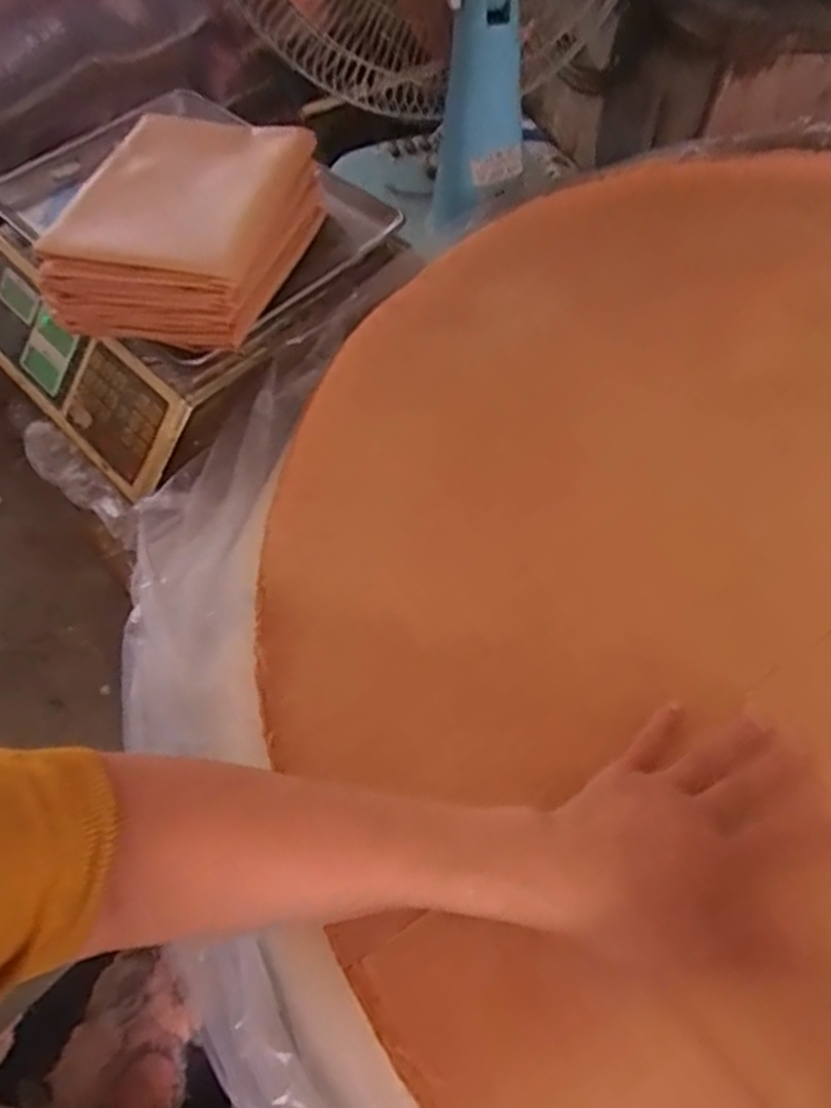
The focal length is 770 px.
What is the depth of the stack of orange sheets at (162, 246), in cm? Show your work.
Edge pixels: (36, 241), (313, 241)
True size ~ 21.6 cm
Apparent size = 313 - 36 = 277 px
Depth = focal length * true size / apparent size = 770 * 21.6 / 277 = 60.0 cm
